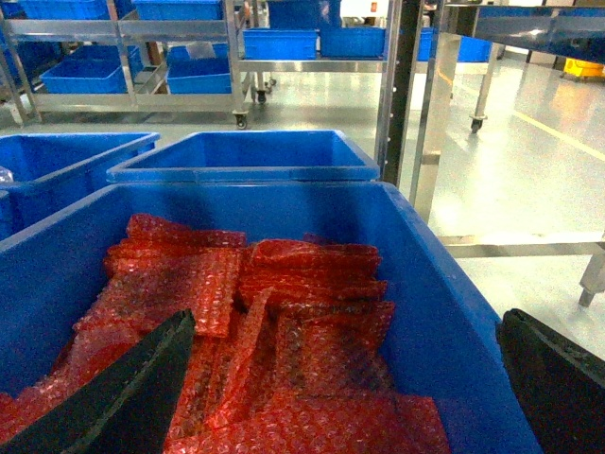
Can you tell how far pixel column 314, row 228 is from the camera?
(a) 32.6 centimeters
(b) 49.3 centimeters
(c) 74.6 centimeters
(b)
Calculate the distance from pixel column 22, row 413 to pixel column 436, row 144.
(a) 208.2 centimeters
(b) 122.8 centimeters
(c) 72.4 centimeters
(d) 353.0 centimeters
(c)
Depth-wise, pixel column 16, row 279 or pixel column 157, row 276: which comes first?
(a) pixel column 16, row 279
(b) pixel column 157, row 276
(a)
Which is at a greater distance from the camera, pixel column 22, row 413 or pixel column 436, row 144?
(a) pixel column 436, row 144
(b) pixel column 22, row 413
(a)
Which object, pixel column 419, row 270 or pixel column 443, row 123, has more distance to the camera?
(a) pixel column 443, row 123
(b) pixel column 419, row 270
(a)
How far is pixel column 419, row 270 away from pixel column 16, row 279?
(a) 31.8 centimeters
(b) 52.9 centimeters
(a)
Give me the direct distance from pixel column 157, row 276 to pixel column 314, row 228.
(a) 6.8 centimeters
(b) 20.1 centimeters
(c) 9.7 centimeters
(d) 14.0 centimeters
(b)
